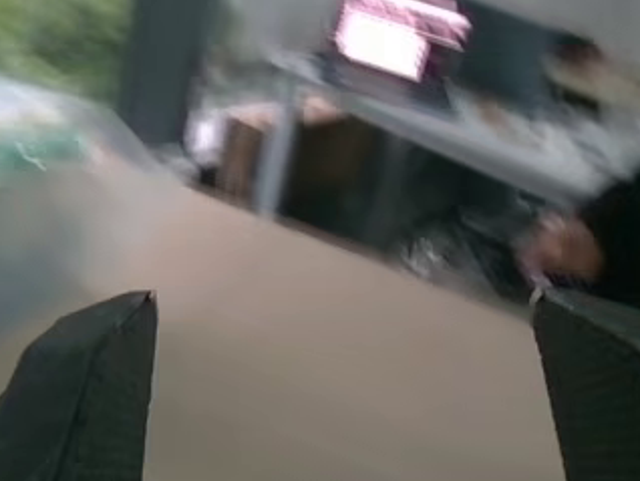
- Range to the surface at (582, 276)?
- 99.2 cm
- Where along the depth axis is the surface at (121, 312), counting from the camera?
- 8.8 cm
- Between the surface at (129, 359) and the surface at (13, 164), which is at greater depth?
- The surface at (13, 164)
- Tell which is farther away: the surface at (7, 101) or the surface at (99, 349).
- The surface at (7, 101)
